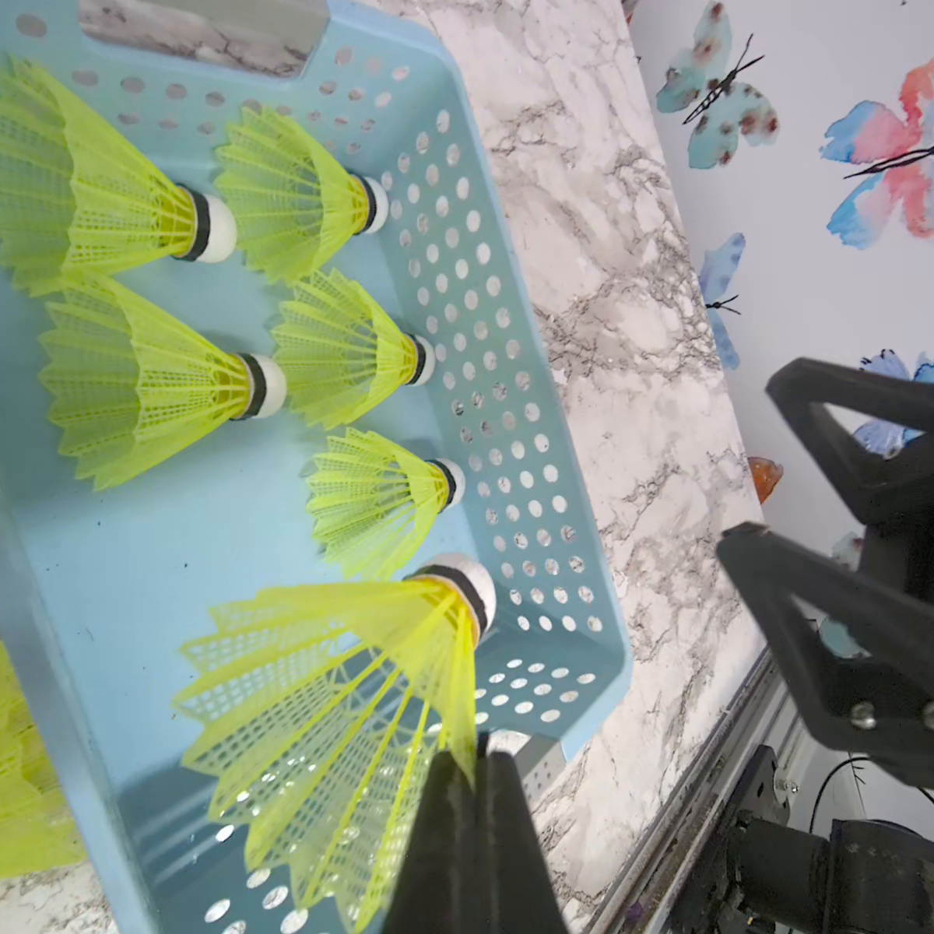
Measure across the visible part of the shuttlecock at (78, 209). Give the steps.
Actual span ≈ 6.3 cm
Opposite edges: (20, 288), (129, 142)
Span in the image = √((129 − 20)² + (288 − 142)²) = 182 px
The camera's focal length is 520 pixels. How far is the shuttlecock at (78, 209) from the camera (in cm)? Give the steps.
Depth = focal length × actual span ÷ span in the image = 520 × 6.3 ÷ 182 = 18.0 cm
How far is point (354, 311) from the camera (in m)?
0.24
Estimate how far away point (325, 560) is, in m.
0.25
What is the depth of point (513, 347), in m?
0.26
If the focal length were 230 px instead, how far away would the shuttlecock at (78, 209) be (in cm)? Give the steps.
Depth = focal length × actual span ÷ span in the image = 230 × 6.3 ÷ 182 = 8.0 cm
